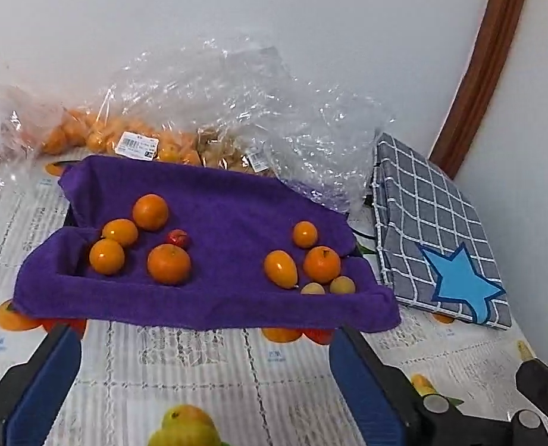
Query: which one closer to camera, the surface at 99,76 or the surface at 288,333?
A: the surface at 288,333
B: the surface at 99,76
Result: A
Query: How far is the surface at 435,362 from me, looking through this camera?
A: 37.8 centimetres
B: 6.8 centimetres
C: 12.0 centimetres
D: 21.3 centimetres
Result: A
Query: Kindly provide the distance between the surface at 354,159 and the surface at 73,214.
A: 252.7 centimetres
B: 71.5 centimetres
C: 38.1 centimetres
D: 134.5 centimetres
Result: C
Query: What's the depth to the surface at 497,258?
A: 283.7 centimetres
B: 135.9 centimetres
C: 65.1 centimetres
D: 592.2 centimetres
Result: C
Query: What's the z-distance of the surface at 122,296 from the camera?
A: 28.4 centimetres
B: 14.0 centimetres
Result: A
